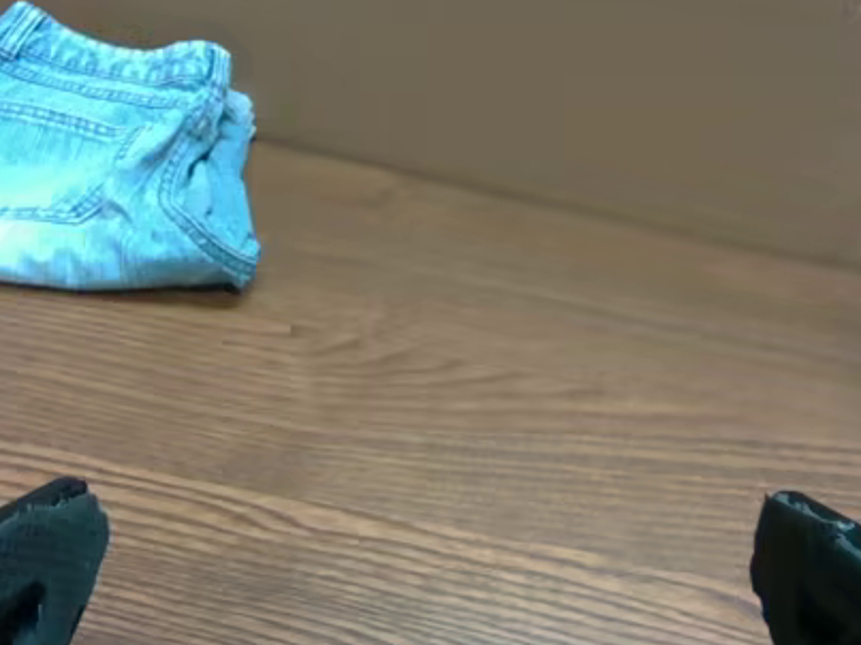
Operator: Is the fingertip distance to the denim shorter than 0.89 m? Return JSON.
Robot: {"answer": true}
